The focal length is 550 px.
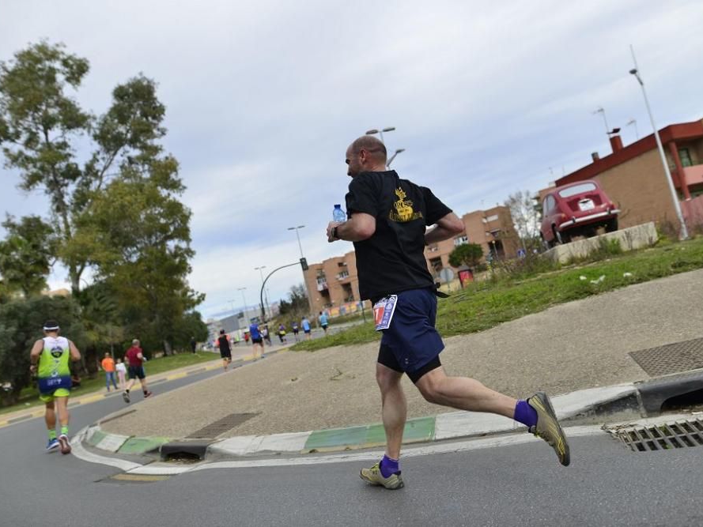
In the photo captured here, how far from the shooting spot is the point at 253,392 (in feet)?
26.7

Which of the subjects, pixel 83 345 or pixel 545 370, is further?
pixel 83 345

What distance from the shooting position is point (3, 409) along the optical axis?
22.7m

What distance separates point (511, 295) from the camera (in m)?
9.50

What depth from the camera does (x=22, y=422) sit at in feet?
47.9

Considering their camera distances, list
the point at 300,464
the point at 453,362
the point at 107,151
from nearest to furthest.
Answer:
the point at 300,464
the point at 453,362
the point at 107,151

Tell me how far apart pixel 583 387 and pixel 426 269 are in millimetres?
2053

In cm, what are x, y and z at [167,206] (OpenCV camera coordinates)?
(-1180, -365, 3533)

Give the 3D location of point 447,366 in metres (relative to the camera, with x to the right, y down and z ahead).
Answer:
(1.10, 1.18, 6.26)

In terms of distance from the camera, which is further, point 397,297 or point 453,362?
point 453,362

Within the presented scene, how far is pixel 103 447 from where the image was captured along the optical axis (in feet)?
23.2

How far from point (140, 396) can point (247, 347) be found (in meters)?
34.8

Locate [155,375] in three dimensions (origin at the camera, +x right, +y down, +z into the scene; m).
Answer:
(-9.43, 5.41, 26.54)

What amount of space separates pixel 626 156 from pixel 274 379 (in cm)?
3071

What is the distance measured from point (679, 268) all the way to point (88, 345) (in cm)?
2641

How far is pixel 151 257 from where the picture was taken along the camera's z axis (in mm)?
34536

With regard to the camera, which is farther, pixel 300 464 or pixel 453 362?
pixel 453 362

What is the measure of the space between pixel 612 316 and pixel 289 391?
4186 mm

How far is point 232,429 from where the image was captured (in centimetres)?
605

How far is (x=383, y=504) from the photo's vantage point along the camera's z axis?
9.96 ft

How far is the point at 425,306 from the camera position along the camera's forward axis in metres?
3.05

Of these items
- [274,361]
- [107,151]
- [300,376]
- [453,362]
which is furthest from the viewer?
[107,151]

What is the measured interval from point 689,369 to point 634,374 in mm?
418
